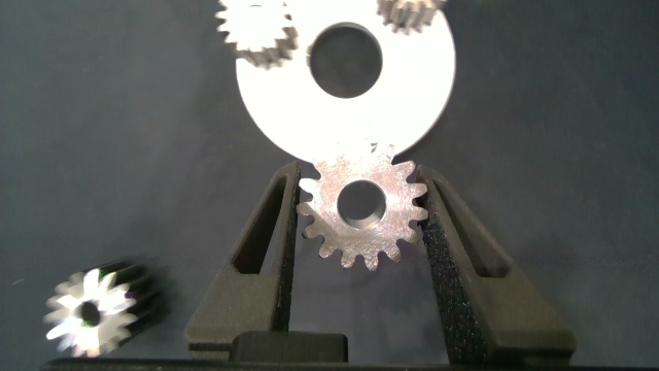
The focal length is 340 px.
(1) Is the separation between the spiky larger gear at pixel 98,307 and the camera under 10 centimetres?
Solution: No.
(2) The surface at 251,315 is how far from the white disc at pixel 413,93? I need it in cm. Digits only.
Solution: 18.4
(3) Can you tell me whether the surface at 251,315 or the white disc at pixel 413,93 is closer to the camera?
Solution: surface at 251,315
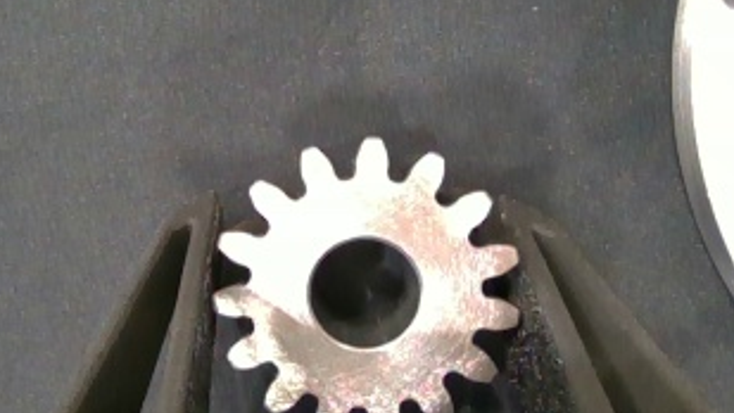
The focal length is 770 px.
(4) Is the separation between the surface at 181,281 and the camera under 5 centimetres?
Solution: No.
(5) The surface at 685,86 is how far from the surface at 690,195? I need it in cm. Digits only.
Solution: 1.8
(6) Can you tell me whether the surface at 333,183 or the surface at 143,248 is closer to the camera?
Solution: surface at 333,183
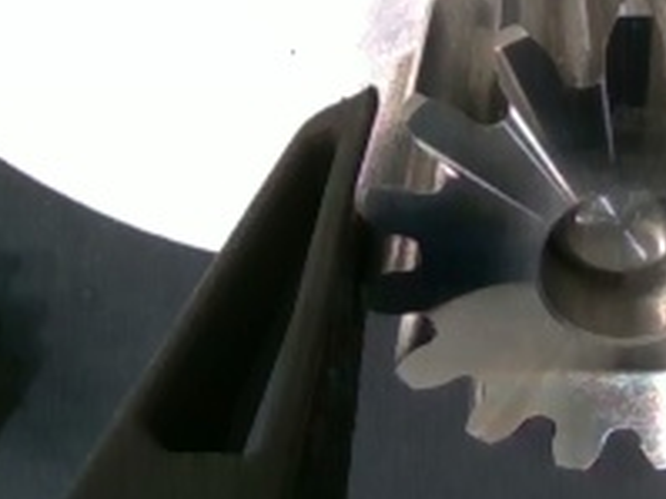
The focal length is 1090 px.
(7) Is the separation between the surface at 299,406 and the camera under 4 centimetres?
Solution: No.
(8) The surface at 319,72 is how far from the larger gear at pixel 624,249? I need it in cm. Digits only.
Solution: 4.2
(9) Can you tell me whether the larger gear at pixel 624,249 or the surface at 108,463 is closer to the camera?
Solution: surface at 108,463
